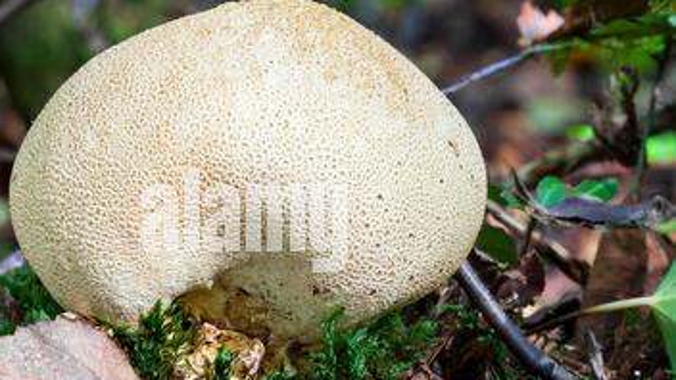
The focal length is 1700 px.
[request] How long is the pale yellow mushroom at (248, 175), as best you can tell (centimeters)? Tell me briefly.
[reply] The object referred to as the pale yellow mushroom at (248, 175) is roughly 8.9 cm long.
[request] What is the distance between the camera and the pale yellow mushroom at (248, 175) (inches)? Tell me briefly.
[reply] From the lens, the pale yellow mushroom at (248, 175) is about 12.3 in away.
